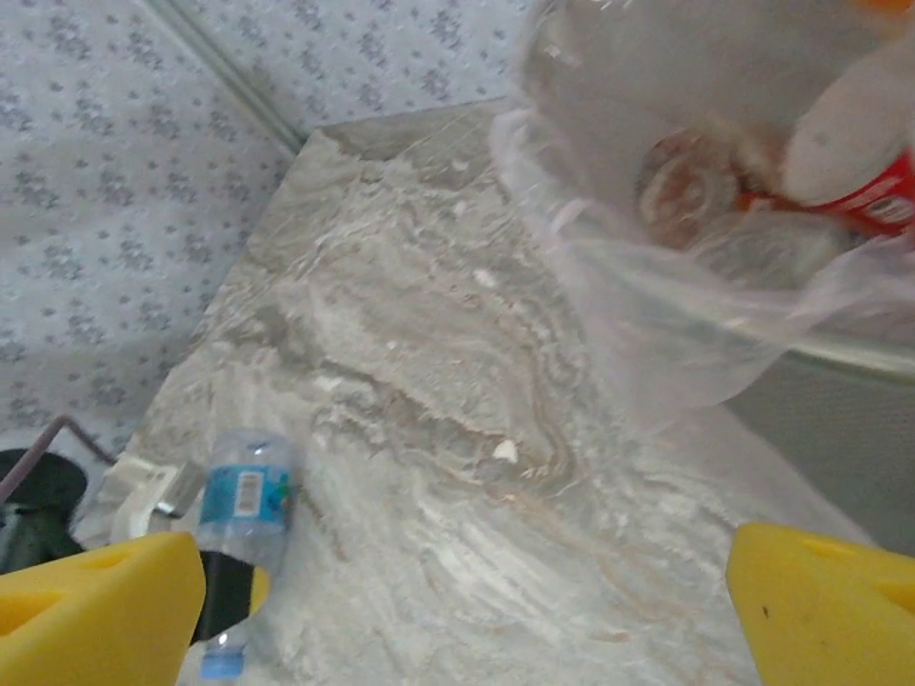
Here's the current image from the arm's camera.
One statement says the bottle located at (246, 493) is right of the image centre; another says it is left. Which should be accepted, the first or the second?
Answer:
the second
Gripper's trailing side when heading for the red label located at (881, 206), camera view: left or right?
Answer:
left
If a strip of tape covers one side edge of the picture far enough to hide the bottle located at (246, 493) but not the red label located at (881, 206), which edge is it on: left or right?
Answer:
left
